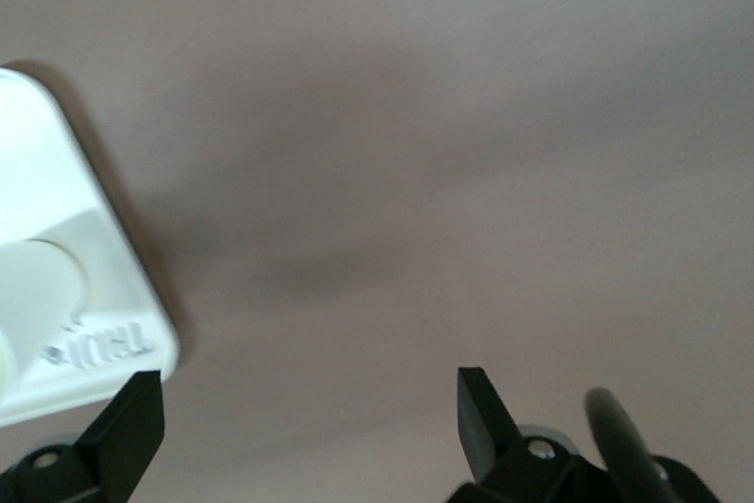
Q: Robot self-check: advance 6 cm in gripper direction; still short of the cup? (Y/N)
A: Y.
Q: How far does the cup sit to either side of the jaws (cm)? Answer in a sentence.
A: For the fingers to line up with the cup, the hand should shift 15.9 cm to the left.
